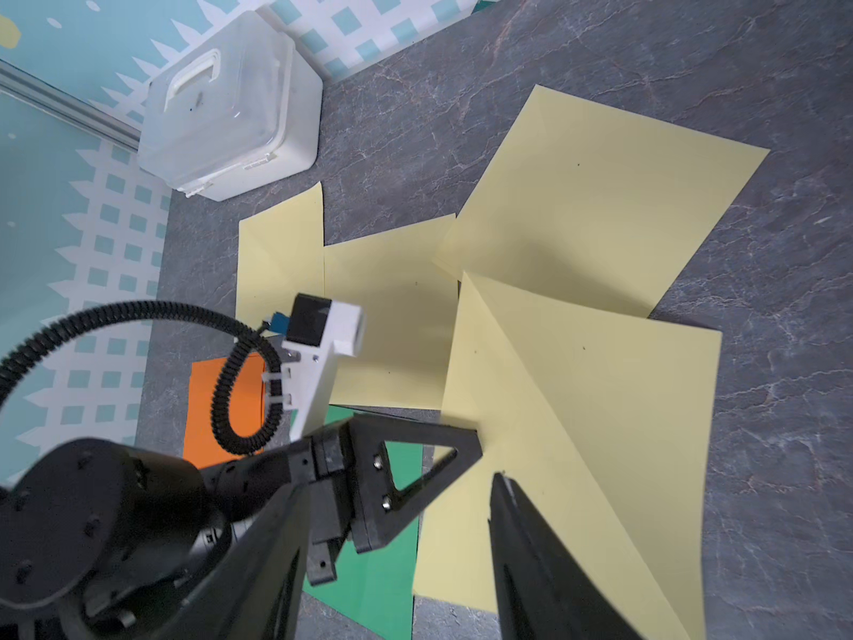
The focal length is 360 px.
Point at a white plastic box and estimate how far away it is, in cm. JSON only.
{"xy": [232, 105], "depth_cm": 42.4}
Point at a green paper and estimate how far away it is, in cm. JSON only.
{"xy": [371, 592], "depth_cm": 36.8}
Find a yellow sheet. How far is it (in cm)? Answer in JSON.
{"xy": [605, 190], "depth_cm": 31.1}
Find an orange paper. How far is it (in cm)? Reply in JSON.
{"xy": [204, 452], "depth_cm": 55.8}
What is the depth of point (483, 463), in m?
0.220
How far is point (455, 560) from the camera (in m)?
0.230
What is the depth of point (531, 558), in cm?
6.5
